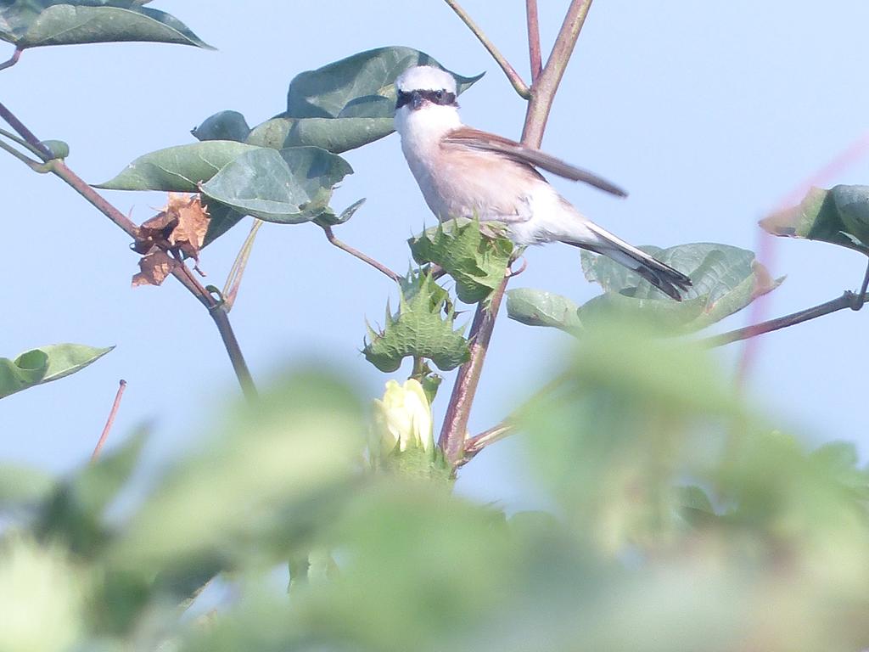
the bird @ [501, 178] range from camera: 760 millimeters
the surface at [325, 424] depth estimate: 246 millimeters
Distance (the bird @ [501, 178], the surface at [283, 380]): 523 millimeters
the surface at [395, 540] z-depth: 240 millimeters
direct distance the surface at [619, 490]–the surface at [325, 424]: 46 millimeters
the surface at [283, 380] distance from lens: 246 millimeters
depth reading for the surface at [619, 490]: 244 millimeters
